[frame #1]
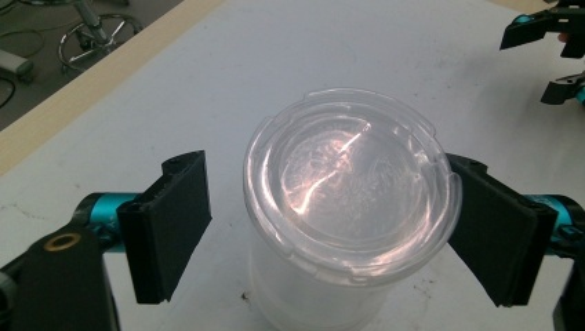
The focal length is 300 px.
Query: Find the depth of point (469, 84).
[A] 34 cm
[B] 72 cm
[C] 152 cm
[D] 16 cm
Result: A
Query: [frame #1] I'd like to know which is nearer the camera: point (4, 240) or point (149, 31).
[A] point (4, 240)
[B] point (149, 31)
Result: A
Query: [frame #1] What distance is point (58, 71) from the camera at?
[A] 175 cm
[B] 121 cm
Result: B
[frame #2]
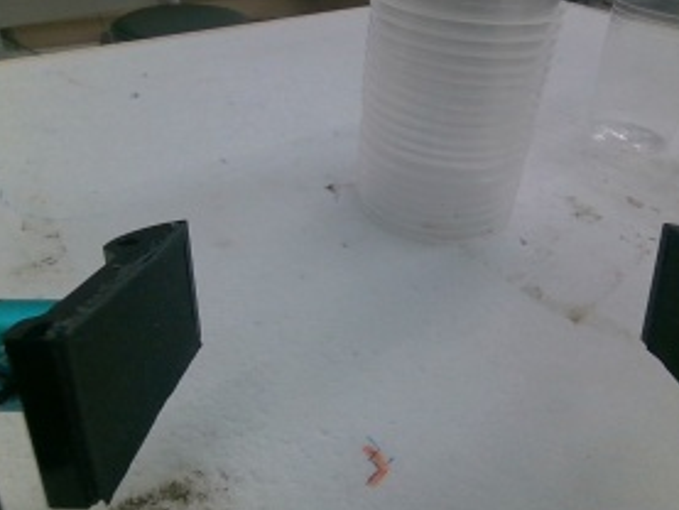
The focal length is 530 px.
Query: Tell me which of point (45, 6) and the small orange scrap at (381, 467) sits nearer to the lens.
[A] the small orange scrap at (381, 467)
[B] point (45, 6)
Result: A
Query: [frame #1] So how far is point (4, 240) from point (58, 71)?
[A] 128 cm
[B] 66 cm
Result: A
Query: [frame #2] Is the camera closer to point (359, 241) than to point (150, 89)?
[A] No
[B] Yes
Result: B
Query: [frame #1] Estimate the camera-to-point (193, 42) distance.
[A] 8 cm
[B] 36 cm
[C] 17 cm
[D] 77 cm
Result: B
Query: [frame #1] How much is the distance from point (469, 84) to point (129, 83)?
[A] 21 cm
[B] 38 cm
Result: B
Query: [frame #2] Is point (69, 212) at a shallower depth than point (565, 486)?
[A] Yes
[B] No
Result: B
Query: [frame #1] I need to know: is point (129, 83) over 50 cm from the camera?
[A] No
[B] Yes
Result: A
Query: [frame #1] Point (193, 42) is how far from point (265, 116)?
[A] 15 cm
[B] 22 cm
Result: A
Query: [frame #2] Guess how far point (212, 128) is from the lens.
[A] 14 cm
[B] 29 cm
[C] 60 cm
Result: B
